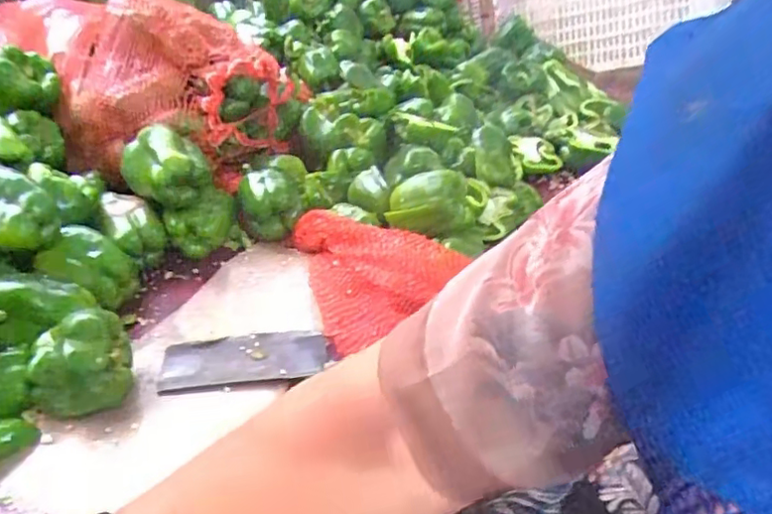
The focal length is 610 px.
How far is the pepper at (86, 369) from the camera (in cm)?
55.6
